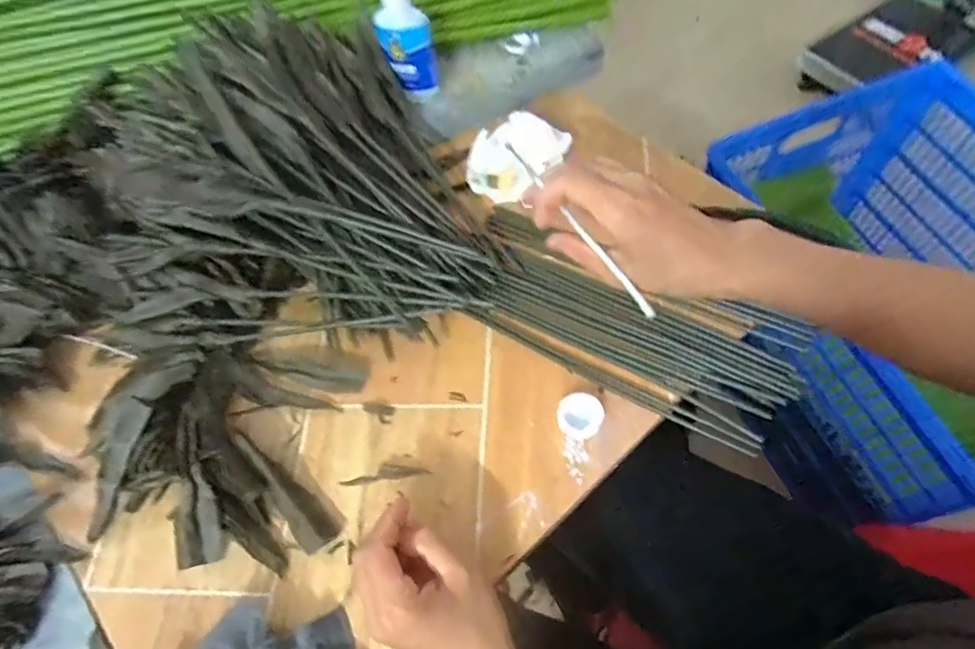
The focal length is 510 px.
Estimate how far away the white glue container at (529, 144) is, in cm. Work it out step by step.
Endpoints: (539, 117), (492, 202)
Real size ≈ 9.1 cm
Size in pixels = √((539 − 492)² + (202 − 117)²) = 97 px
Depth = focal length × real size ÷ size in pixels = 510 × 9.1 ÷ 97 = 47.8 cm
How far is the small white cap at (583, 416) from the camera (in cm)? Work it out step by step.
Endpoints: (579, 391), (579, 441)
Real size ≈ 3.7 cm
Size in pixels = 441 − 391 = 50 px
Depth = focal length × real size ÷ size in pixels = 510 × 3.7 ÷ 50 = 37.7 cm
